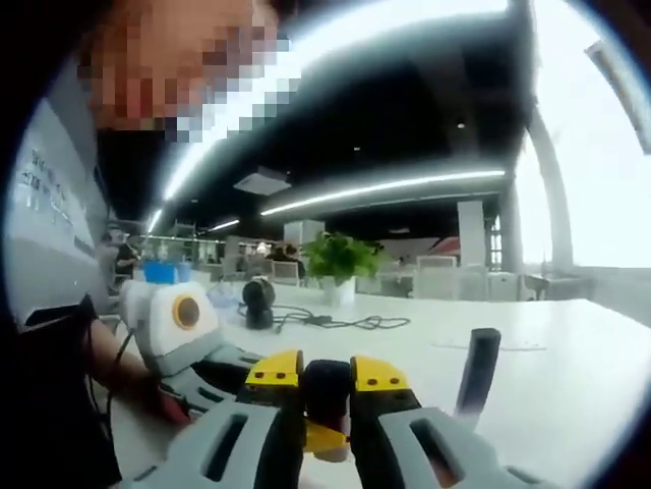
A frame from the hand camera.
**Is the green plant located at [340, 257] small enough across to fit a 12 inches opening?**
Yes

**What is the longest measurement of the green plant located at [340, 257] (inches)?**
13.3

